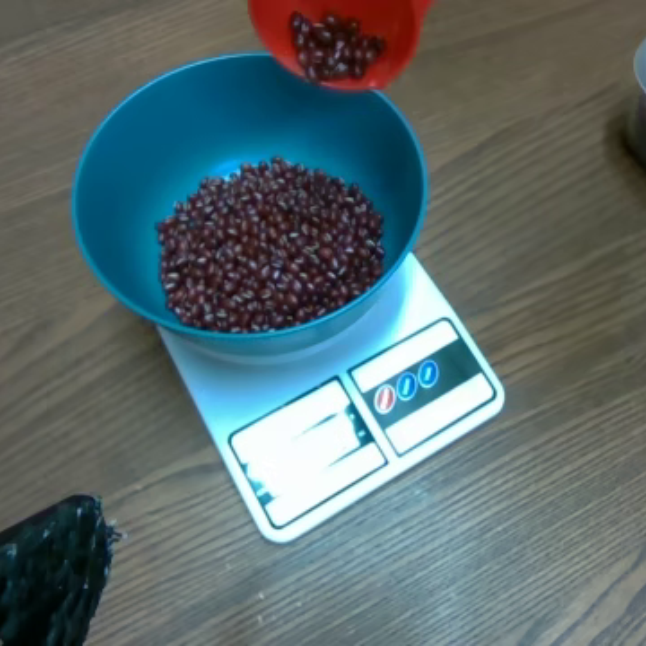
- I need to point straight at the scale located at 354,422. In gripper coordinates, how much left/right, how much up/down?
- Left: 2.1 cm / down: 11.4 cm.
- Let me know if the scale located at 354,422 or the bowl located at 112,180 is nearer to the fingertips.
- The scale.
